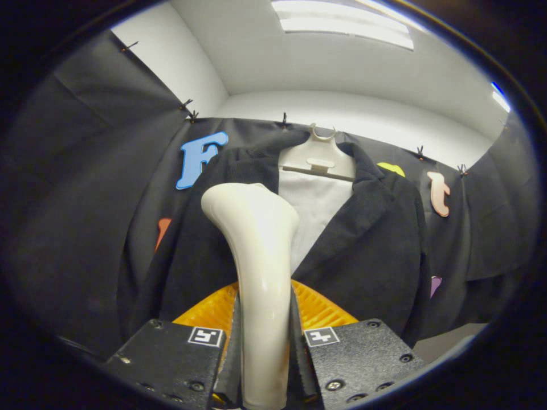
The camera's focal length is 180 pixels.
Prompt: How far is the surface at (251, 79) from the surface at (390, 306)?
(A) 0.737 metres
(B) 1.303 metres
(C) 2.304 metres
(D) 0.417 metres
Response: (C)

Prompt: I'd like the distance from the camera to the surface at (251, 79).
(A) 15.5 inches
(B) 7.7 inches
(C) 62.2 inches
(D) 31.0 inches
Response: (C)

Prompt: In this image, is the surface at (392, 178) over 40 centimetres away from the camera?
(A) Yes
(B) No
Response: (B)

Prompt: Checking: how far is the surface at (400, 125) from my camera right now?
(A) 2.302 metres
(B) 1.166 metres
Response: (B)

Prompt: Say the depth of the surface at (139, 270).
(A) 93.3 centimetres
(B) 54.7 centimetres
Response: (B)

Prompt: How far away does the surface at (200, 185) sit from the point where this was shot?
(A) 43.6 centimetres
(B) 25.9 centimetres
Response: (B)

